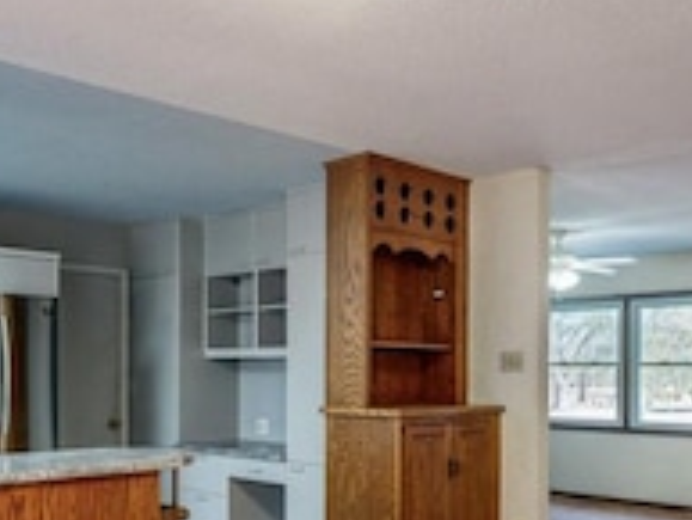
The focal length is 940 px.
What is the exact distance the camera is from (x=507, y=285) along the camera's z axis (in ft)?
17.4

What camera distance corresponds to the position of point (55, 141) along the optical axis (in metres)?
4.66

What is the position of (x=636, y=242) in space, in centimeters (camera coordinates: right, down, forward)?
(233, -11, 764)

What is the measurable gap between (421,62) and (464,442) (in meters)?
2.33

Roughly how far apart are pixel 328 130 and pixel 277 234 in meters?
1.85

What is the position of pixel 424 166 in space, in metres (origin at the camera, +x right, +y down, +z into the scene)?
(0.43, -0.48, 5.21)

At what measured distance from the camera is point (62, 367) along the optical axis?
21.8 ft

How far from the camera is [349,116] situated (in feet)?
13.6

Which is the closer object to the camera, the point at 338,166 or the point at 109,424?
the point at 338,166

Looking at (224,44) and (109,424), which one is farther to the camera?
(109,424)

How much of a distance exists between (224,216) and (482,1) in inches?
156

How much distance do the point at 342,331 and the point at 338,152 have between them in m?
0.93

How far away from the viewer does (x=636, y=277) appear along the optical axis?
338 inches

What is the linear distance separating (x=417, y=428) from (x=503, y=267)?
3.76 ft

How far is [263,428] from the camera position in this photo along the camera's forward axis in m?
6.68

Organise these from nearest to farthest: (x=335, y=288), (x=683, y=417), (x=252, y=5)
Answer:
(x=252, y=5)
(x=335, y=288)
(x=683, y=417)

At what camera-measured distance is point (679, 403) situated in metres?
8.17

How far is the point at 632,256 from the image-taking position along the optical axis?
8.31m

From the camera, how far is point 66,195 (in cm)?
604

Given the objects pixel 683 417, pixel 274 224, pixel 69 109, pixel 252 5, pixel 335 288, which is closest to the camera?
pixel 252 5

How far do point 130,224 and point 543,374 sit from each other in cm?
347

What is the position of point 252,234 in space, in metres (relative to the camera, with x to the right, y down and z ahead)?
(-0.63, -0.14, 6.34)

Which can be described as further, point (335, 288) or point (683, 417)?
point (683, 417)
